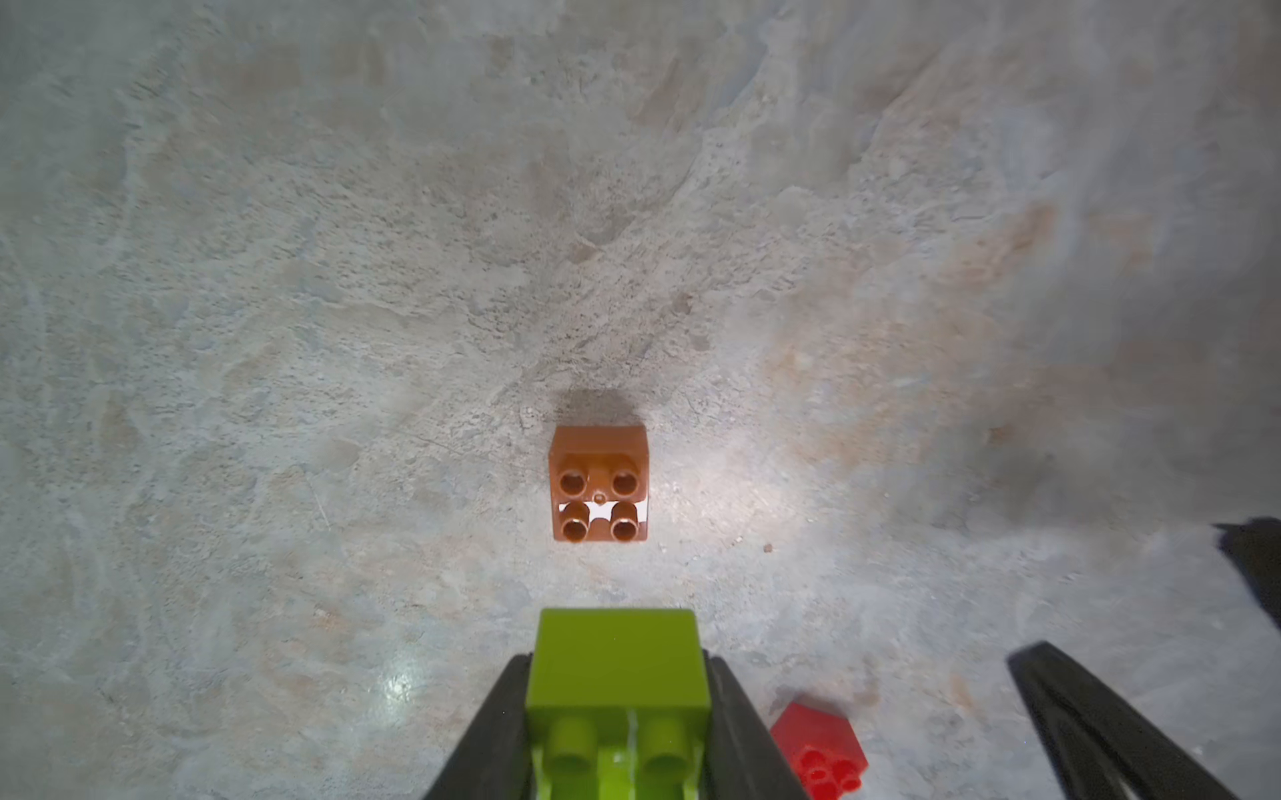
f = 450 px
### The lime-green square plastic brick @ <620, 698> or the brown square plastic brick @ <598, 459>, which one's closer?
The lime-green square plastic brick.

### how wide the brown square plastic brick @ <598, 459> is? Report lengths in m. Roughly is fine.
0.03 m.

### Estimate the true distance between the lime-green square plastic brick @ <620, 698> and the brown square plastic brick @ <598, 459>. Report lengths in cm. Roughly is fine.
7 cm.

